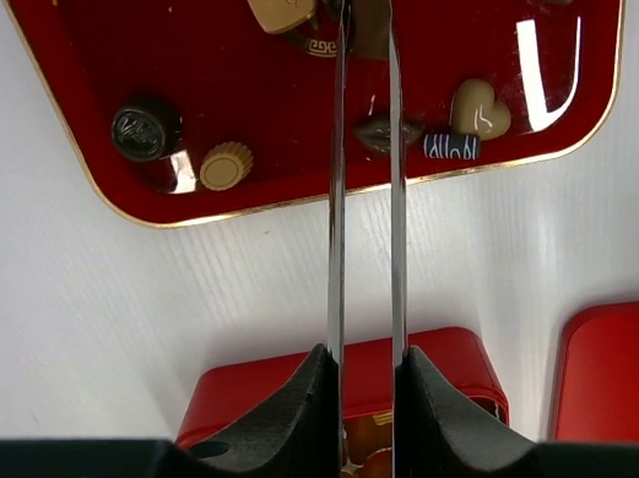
Prompt: Which is nearer the left edge of the frame, the tan heart or the tan fluted cup?
Response: the tan fluted cup

Prompt: Turned a quarter turn clockwise, would the tan fluted cup sit above the tan heart in the picture?
Response: yes

